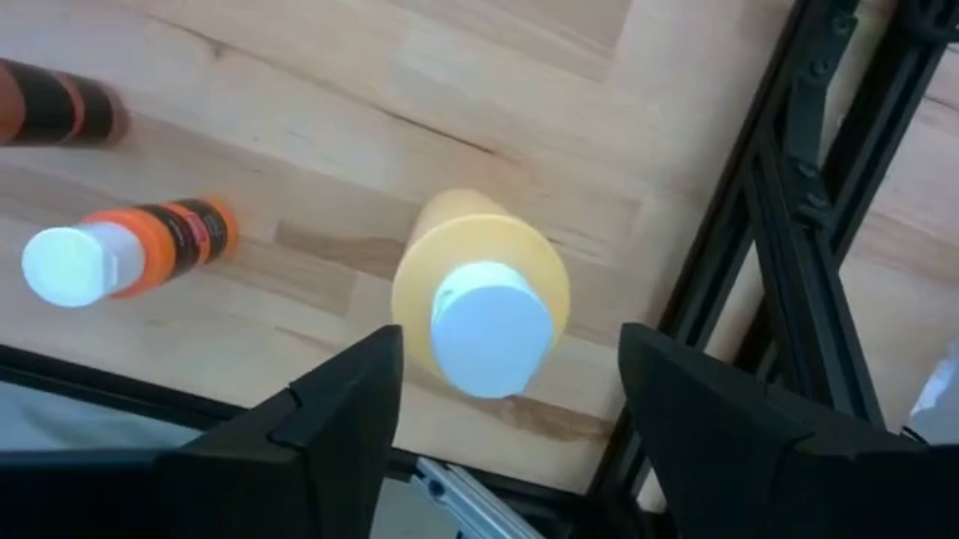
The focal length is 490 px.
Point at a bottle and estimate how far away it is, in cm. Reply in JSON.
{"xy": [114, 255], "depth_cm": 16.1}
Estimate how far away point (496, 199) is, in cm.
26.3
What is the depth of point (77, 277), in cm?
15.6
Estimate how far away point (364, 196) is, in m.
0.26
